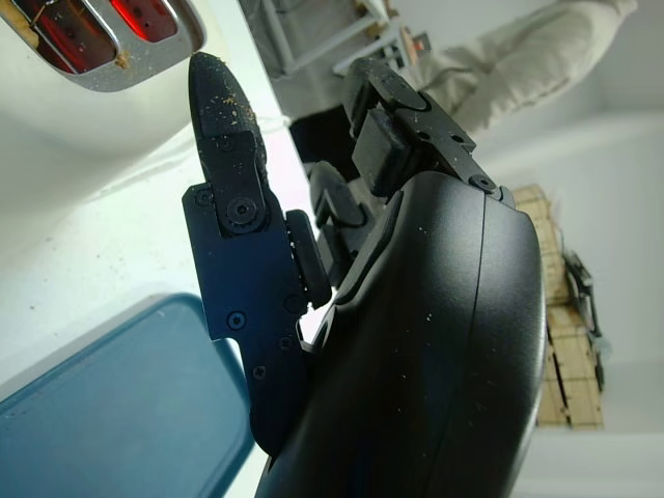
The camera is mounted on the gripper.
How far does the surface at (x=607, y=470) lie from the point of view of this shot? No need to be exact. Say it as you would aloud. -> two hundred twelve centimetres
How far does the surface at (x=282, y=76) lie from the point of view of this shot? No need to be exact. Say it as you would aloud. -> two hundred seven centimetres
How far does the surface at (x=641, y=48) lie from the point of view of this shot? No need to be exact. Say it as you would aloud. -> two hundred nine centimetres
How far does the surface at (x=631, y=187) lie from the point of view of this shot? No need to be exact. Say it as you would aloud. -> two hundred fourteen centimetres
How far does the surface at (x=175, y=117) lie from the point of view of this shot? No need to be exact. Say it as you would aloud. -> twelve centimetres
